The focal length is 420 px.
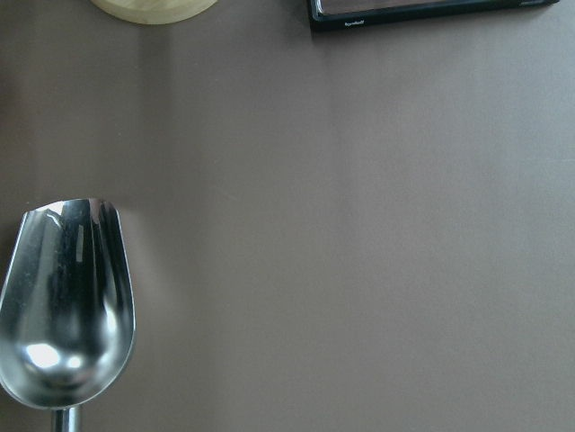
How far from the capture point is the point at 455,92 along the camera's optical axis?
1.130 feet

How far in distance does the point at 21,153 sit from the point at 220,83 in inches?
6.67

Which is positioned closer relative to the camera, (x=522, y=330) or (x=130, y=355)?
(x=130, y=355)

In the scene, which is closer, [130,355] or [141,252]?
[130,355]

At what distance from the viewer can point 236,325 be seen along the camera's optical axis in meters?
0.329

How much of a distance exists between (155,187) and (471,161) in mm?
258

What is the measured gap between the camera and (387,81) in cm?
34.4

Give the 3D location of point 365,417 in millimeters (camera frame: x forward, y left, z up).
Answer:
(327, -60, -159)

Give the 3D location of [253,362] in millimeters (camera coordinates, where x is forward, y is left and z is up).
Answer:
(327, 27, -116)

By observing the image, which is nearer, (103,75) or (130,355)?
(130,355)

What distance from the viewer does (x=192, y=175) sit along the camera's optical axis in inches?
13.20

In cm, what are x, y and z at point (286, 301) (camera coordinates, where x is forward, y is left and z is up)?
(33.1, 0.2, -6.9)

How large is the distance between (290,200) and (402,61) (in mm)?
149

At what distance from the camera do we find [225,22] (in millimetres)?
344

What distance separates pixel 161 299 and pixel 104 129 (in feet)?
0.473

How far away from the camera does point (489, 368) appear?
0.331m

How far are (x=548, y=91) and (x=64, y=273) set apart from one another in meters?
0.413

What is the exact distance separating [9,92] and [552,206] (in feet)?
1.483

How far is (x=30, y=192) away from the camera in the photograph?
13.03 inches

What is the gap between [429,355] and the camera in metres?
0.331

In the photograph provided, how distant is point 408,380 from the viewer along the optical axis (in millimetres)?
329
